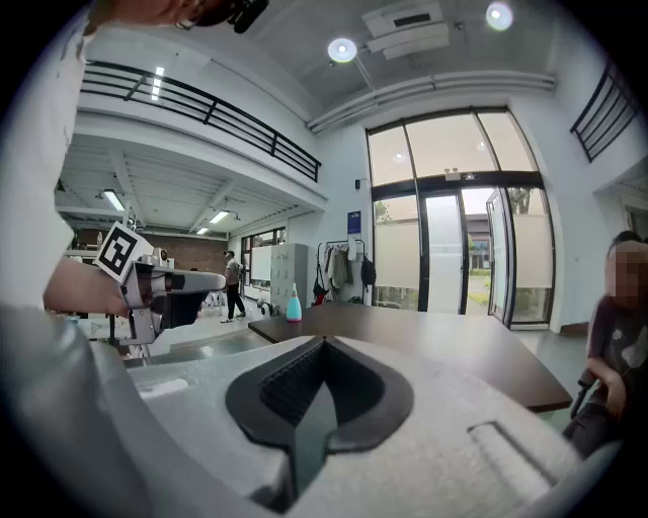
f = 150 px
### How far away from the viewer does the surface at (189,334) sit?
82.8 inches

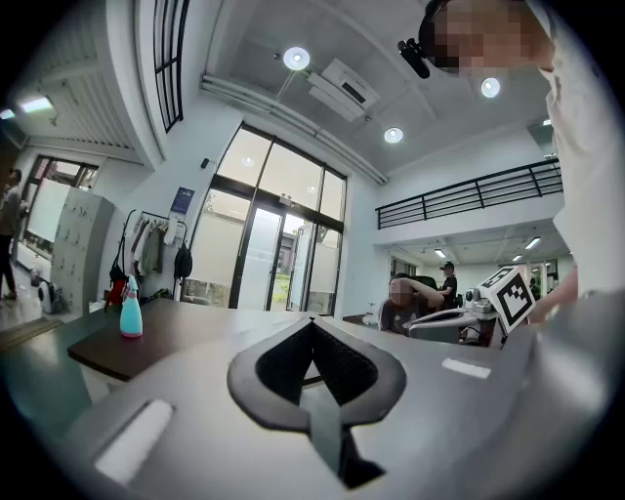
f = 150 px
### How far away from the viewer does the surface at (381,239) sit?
167.4 inches

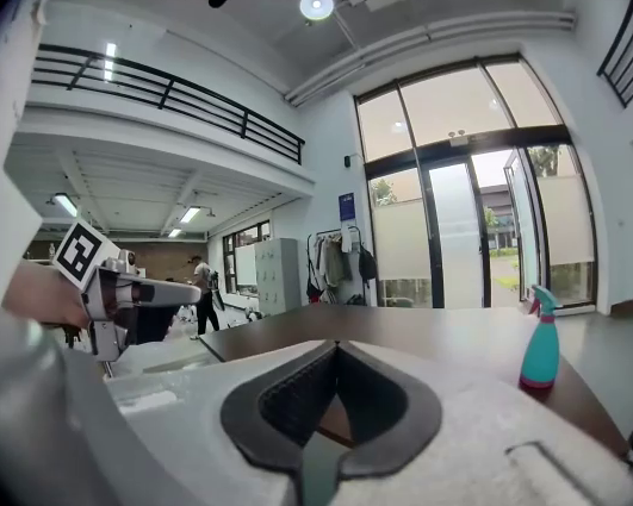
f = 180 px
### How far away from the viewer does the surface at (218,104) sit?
83.5 inches

